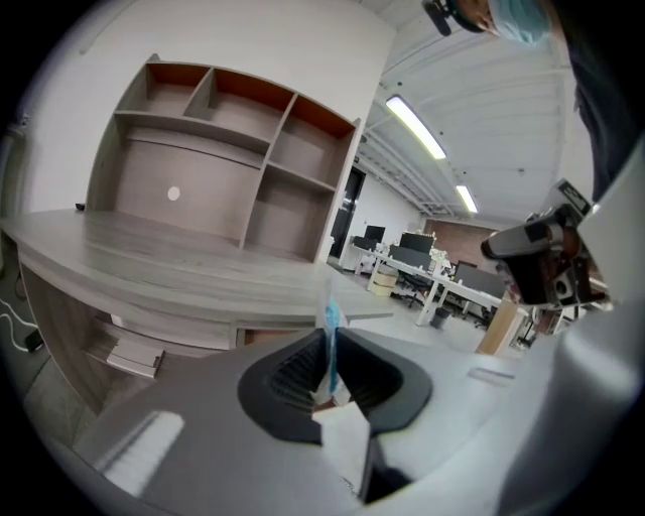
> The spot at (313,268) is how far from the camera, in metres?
0.466 metres
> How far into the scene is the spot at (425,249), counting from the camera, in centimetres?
209.6 centimetres
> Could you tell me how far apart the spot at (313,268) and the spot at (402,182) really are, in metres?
4.309 metres
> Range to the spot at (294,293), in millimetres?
251 millimetres
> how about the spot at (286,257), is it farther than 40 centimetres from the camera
Yes
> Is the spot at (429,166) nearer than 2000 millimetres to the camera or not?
No
